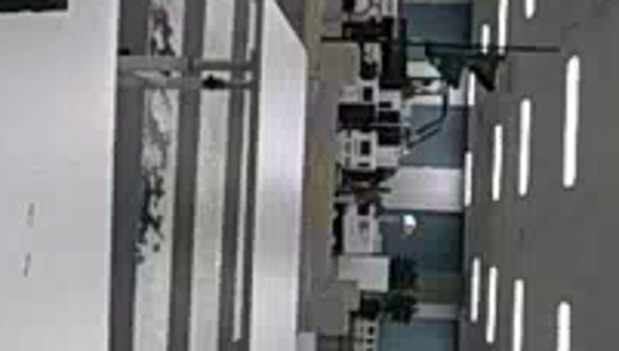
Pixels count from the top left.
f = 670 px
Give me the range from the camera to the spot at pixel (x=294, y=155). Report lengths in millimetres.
1667
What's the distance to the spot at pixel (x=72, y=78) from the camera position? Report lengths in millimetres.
537
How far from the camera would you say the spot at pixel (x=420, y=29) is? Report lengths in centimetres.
1138.1
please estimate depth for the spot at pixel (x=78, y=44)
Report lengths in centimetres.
54.6
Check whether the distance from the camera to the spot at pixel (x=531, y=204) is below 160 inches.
nope
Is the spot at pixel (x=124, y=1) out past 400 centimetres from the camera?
nope
